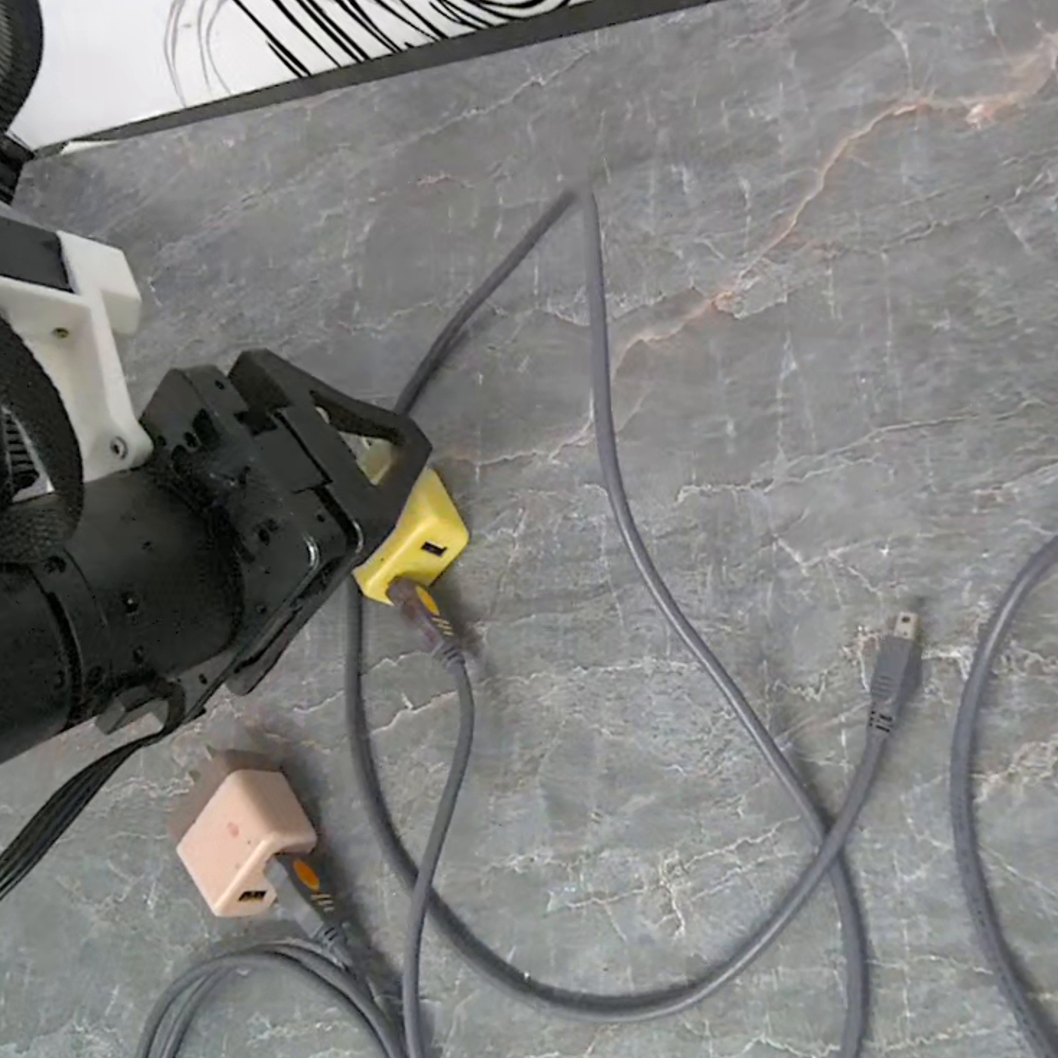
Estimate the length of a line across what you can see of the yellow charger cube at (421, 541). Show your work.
True size ≈ 4.5 cm
Opposite edges: (381, 602), (450, 499)
Size in the image = √((450 - 381)² + (602 - 499)²) = 124 px
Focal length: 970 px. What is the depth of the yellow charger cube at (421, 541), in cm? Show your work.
Distance = focal length × true size / size in the image = 970 × 4.5 / 124 = 35.2 cm
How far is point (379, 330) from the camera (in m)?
0.415
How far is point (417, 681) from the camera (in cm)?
36.4
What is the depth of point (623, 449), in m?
0.342
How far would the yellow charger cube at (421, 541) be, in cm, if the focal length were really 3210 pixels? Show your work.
Distance = focal length × true size / size in the image = 3210 × 4.5 / 124 = 116.5 cm
